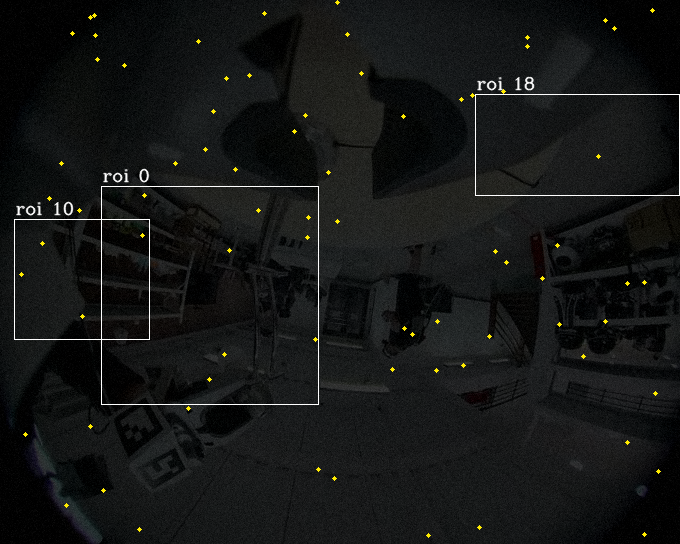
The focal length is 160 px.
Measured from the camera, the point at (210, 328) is 3.62 meters away.
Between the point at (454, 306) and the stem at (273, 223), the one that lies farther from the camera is the point at (454, 306).
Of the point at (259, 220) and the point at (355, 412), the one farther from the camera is the point at (355, 412).
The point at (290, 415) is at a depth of 1.91 meters.
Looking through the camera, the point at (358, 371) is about 4.00 meters away.
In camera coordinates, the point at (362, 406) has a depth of 2.45 meters.
